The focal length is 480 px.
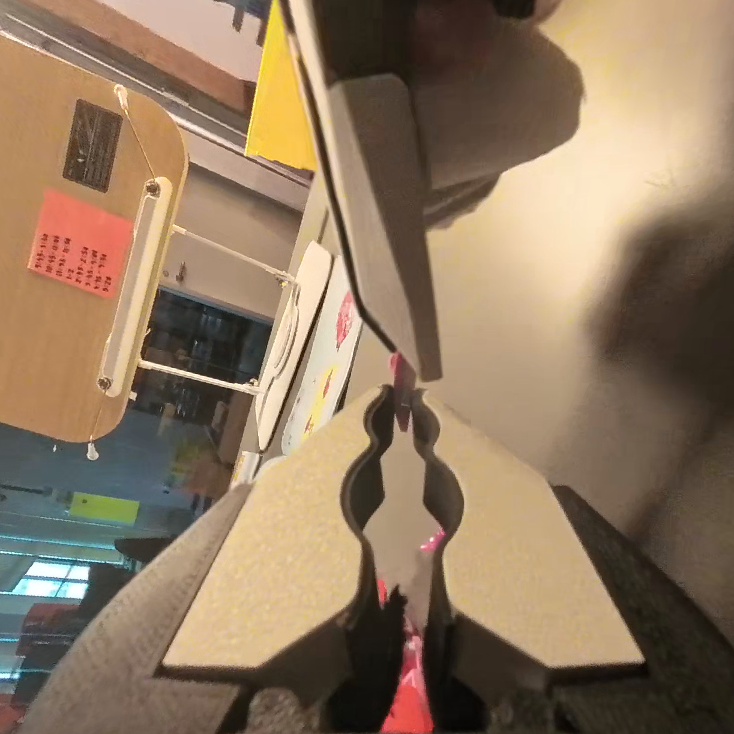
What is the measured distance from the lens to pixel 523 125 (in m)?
0.116

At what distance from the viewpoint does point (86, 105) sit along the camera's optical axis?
1.686 feet

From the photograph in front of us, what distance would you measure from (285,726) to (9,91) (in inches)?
24.35

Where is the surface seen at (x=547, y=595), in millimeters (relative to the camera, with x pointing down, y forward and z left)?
(35, 67, -28)

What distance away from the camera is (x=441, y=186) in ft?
0.383

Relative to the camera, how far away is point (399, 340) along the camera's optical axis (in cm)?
12.3

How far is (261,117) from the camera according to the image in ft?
1.495

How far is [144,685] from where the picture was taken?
0.191 feet

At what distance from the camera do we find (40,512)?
504.4cm

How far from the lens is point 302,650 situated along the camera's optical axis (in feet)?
0.202

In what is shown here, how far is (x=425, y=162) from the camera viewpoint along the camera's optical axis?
0.370 feet

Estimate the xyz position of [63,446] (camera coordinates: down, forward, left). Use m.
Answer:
(0.854, 4.928, 2.918)

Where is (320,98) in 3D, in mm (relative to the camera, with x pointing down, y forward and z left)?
(-54, 113, 8)
